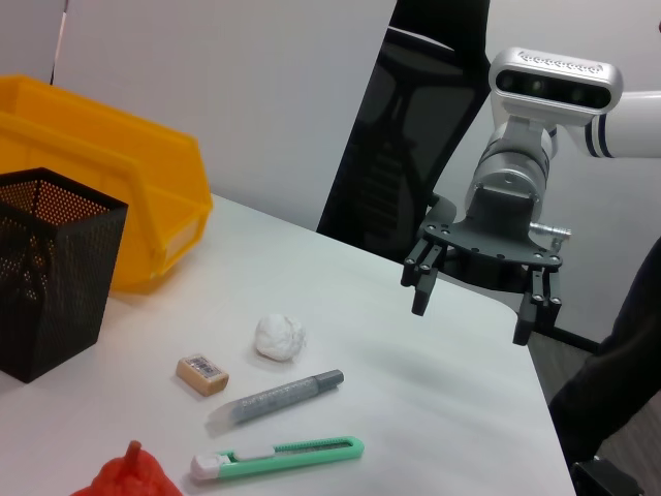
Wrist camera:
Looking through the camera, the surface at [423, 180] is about 1731 mm away.
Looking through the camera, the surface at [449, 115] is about 1715 mm away.
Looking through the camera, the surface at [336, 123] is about 856 mm away.
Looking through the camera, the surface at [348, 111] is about 849 mm away.
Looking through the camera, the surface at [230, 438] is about 412 mm away.
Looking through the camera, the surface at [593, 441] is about 1541 mm away.
